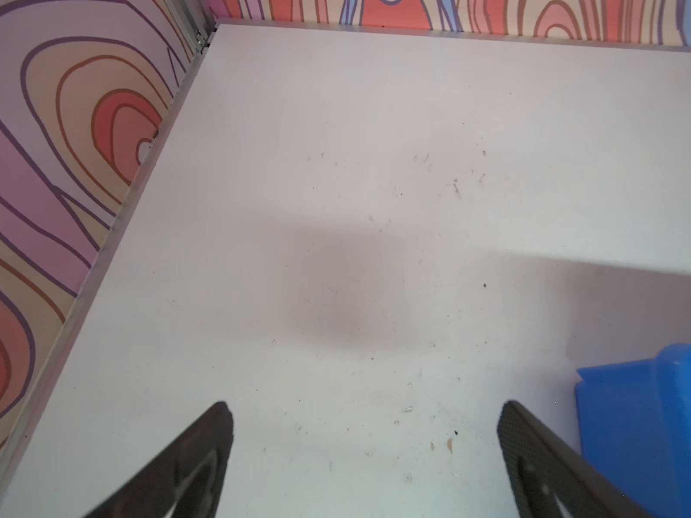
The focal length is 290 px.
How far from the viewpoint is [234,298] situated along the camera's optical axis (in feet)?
0.832

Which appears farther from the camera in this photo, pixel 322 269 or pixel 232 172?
pixel 232 172

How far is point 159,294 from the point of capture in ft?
0.859

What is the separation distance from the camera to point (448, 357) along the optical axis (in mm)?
219

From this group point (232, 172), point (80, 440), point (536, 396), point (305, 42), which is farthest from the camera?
point (305, 42)

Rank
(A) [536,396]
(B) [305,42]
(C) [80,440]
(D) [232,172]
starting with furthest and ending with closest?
(B) [305,42] → (D) [232,172] → (C) [80,440] → (A) [536,396]

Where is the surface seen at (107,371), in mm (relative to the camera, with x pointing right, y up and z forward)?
(-186, -82, 244)

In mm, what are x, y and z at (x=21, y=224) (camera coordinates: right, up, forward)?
(-280, 29, 273)

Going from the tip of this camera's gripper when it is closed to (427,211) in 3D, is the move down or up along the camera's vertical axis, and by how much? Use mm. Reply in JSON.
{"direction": "up", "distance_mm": 91}

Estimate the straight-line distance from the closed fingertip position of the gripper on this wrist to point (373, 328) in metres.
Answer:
0.139

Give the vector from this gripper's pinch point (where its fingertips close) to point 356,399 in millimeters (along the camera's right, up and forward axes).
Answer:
(3, -48, 121)

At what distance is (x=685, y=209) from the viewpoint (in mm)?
240

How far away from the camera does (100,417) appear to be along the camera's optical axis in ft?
0.761

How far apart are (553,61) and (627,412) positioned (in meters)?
0.352

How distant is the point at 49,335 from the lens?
0.303 meters

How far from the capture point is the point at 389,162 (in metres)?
0.288

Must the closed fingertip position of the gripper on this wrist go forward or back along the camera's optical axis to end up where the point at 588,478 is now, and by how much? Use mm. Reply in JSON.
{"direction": "back", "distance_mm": 35}

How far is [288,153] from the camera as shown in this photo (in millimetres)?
303

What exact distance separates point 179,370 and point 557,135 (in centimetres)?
40.2

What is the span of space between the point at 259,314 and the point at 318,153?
0.524 feet

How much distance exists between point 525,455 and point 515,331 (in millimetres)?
166

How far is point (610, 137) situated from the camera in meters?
0.274

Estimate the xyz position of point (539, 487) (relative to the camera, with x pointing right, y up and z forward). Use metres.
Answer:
(0.051, -0.056, 0.074)

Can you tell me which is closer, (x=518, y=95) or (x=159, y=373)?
(x=159, y=373)

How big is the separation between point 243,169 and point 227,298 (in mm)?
125

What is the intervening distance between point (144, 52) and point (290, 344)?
37.7 cm

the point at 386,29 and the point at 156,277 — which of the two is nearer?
the point at 156,277
